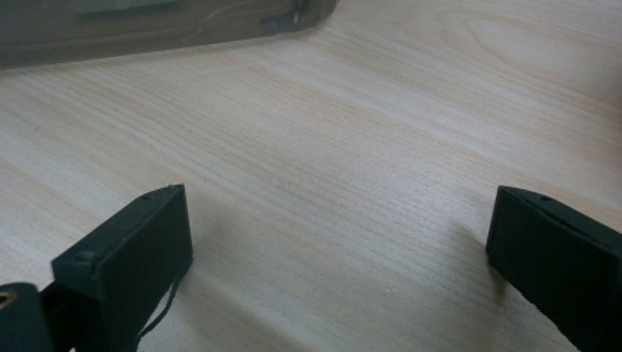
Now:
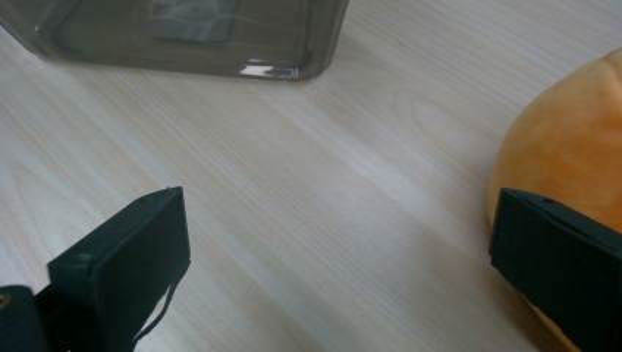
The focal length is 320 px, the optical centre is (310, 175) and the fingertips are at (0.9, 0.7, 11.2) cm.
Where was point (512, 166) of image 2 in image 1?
out of view
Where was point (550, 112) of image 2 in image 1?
out of view
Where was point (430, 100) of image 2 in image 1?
[491, 16]
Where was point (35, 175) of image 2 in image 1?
out of view
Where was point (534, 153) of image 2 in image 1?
out of view
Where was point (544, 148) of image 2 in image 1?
out of view
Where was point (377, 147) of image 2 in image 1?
[448, 95]
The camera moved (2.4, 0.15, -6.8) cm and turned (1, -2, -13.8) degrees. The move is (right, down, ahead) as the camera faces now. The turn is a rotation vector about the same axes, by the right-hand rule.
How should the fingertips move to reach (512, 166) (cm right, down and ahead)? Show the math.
Same point in image 1: out of view, so can't triangulate
Estimated depth ≈ 13.1 cm
Right of the camera = (x − centre x) × depth ÷ focal length = (512 − 310) × 13.1 ÷ 320 = 8.3 cm
Down from the camera = (y − centre y) × depth ÷ focal length = (166 − 175) × 13.1 ÷ 320 = -0.4 cm
From the fingertips = (right, down, depth) − fingertips = (8.3, -0.4, 13.1) − (0.9, 0.7, 11.2) = (7.4, -1.1, 1.9) cm
Is that point where the fingertips would close? no
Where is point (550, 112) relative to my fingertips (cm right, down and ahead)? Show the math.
Same point in image 1: out of view, so can't triangulate
Estimated depth ≈ 12.2 cm
Right of the camera ≈ 9.3 cm
Down from the camera ≈ -2.4 cm
From the fingertips = (right, down, depth) − fingertips = (9.3, -2.4, 12.2) − (0.9, 0.7, 11.2) = (8.4, -3.1, 1.0) cm
Is that point where the fingertips would close? no
